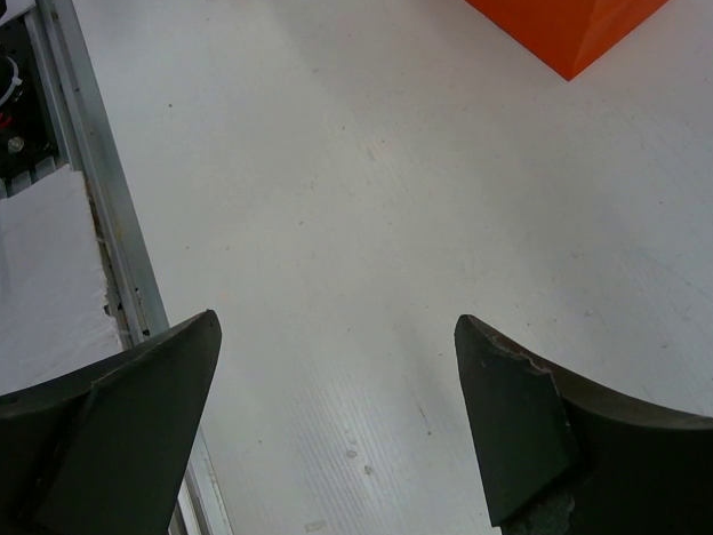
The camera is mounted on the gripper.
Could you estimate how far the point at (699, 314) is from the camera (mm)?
It's about 278 millimetres away.

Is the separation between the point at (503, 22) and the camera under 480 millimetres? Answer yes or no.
yes

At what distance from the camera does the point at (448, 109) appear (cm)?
It's roughly 35.9 centimetres from the lens.

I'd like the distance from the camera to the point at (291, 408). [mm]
That's 320 millimetres.

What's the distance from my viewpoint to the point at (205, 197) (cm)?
39.0 centimetres.

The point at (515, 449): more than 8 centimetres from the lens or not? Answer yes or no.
yes

